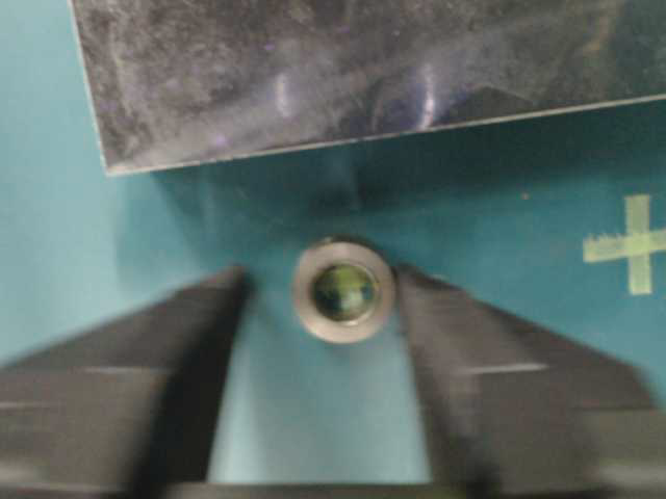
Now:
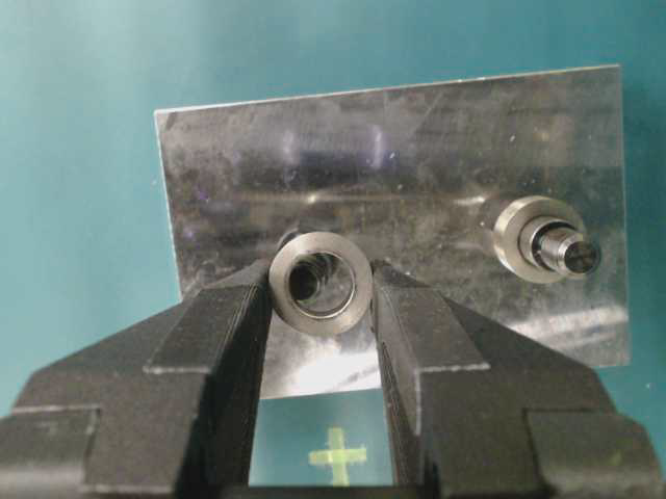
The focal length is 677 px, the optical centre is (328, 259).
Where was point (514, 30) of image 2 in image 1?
out of view
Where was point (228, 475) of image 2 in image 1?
on the gripper
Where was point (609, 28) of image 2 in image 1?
out of view
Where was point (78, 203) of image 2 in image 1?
out of view
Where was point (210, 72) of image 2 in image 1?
out of view
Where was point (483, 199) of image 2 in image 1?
out of view
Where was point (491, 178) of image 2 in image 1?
out of view
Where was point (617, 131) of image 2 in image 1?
out of view
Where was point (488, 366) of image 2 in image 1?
on the gripper
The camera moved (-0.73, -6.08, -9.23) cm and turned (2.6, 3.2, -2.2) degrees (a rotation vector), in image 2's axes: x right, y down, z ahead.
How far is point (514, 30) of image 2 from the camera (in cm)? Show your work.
Same point in image 1: out of view, so can't triangulate
Estimated depth ≈ 22.9 cm
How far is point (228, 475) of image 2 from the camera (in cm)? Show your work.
Same point in image 1: it moves with the camera, so can't triangulate
Estimated depth ≈ 11.6 cm
